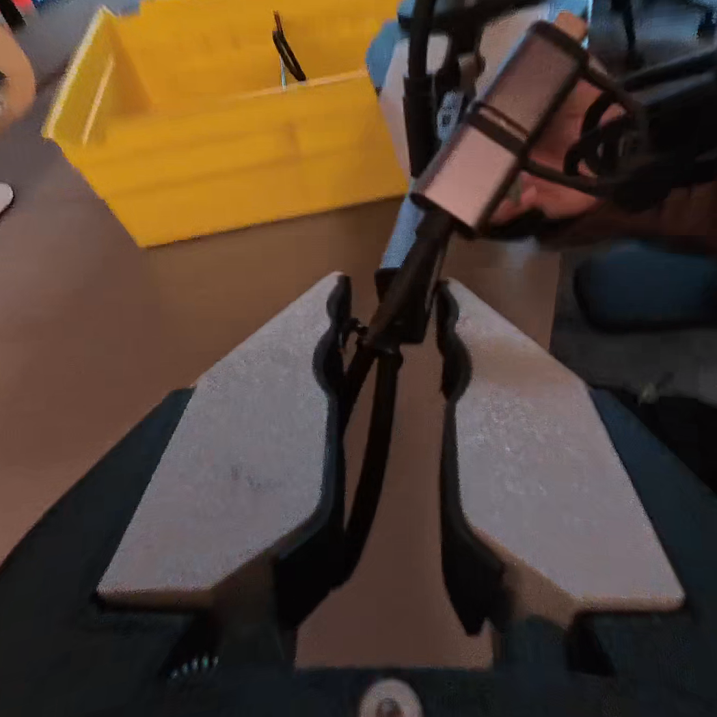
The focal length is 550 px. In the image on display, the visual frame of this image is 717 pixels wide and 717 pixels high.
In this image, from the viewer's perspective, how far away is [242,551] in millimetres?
71

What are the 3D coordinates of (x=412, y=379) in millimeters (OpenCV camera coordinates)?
(33, 10, 312)

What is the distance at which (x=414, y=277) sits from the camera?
114mm

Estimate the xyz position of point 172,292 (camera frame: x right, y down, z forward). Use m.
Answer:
(-0.127, -0.049, 0.392)

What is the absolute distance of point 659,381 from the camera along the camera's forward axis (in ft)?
3.672

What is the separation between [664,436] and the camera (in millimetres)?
433

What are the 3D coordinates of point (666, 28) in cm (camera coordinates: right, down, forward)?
(120.4, -129.6, 199.1)

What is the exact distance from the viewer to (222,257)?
404mm

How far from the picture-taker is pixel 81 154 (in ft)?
1.141

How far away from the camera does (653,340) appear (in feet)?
3.869

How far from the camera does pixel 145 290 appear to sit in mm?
396

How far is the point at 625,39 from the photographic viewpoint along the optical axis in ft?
6.396
